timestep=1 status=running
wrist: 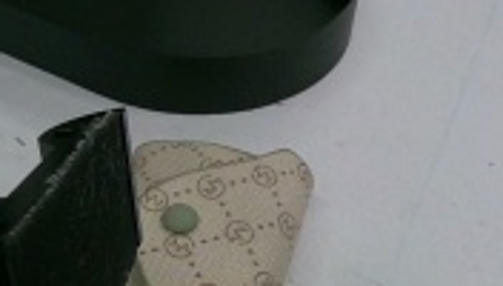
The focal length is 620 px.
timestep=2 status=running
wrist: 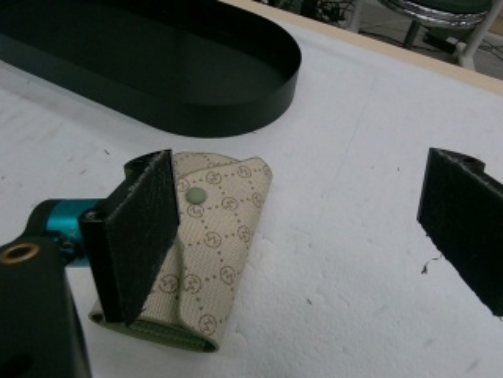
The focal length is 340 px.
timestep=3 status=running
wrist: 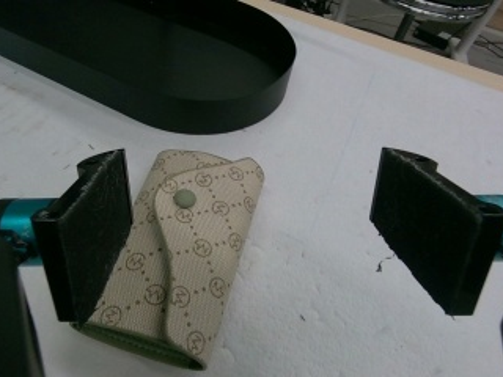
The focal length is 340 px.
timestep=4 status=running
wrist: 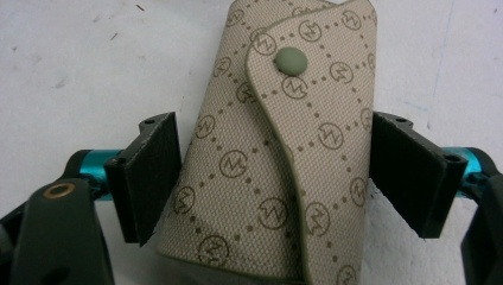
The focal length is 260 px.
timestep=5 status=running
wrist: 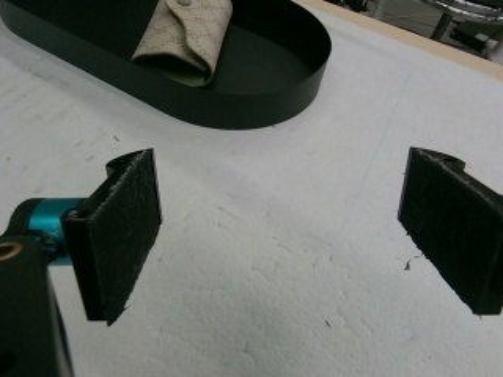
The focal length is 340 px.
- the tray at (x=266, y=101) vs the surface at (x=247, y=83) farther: surface at (x=247, y=83)
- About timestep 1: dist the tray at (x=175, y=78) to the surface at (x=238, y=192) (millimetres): 70
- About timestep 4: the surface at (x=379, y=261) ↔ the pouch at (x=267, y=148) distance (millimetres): 59
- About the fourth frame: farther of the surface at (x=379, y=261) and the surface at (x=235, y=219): surface at (x=379, y=261)
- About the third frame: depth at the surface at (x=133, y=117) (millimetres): 232
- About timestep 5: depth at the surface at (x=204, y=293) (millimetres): 161
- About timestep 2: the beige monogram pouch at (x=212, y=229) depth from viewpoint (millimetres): 169
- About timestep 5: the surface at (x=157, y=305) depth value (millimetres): 154
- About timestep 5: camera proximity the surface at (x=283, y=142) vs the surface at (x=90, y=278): surface at (x=90, y=278)
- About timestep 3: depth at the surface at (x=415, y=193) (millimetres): 95
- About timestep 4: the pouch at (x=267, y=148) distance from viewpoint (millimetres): 76
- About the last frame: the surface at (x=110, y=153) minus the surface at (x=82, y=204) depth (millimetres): 129
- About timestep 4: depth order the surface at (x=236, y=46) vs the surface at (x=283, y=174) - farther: surface at (x=236, y=46)
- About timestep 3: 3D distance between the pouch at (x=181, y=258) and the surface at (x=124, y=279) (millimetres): 25
